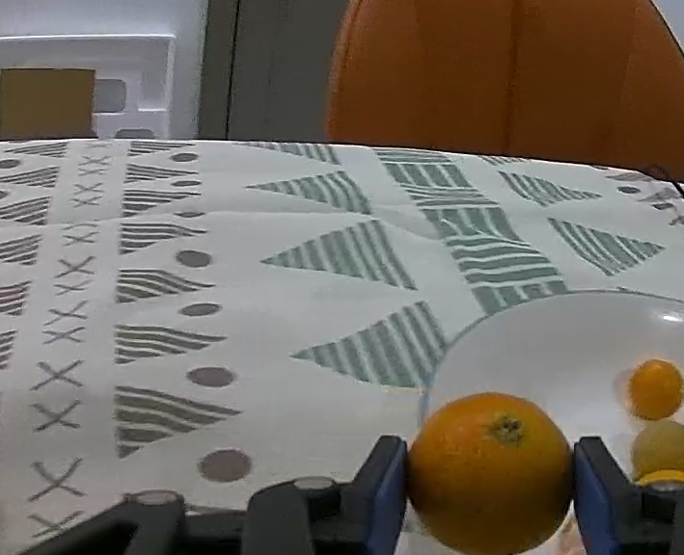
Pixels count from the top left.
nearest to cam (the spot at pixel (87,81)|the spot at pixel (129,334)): the spot at pixel (129,334)
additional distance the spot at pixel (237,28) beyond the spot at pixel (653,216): 113 cm
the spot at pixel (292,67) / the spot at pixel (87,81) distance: 50 cm
